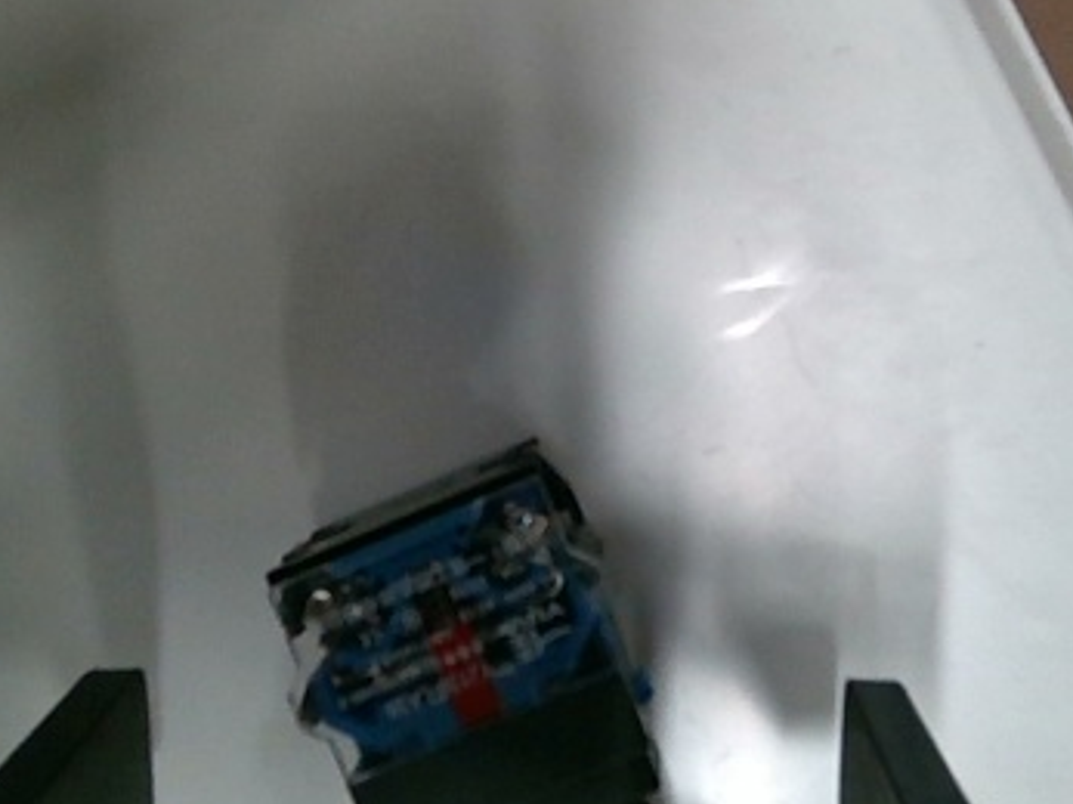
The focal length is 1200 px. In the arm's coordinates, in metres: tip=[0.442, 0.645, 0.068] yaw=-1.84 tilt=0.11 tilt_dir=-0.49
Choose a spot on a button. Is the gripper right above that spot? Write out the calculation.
Button: pixel (471, 688)
Spot straight below the gripper: (507, 709)
Offset right in the image: about -0.003 m
Offset up in the image: about 0.014 m
Image right, in the arm's axes = (cos(yaw), sin(yaw)) = (cos(-1.84), sin(-1.84)) = (-0.266, -0.964)
Image up, in the arm's axes = (-sin(yaw), cos(yaw)) = (0.964, -0.266)
Move = offset right * image right + offset up * image up = -0.003 * (-0.266, -0.964) + 0.014 * (0.964, -0.266) = (0.014, -0.001) m
Target = tip + move = (0.442, 0.645) + (0.014, -0.001) = (0.456, 0.644) m
Distance to move = sqrt(0.014^2 + (-0.001)^2) = 0.014 m
Lined up (within 0.02 m)? 0.014 < 0.02, so yes
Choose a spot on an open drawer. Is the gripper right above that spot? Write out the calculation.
Open drawer: pixel (54, 239)
Spot straight below the gripper: (507, 709)
Offset right in the image: about -0.058 m
Offset up in the image: about 0.065 m
Image right, in the arm's axes = (cos(yaw), sin(yaw)) = (cos(-1.84), sin(-1.84)) = (-0.266, -0.964)
Image up, in the arm's axes = (-sin(yaw), cos(yaw)) = (0.964, -0.266)
Move = offset right * image right + offset up * image up = -0.058 * (-0.266, -0.964) + 0.065 * (0.964, -0.266) = (0.078, 0.039) m
Target = tip + move = (0.442, 0.645) + (0.078, 0.039) = (0.520, 0.684) m
Distance to move = sqrt(0.078^2 + 0.039^2) = 0.087 m
Lined up (within 0.02 m)? 0.087 >= 0.02, so no
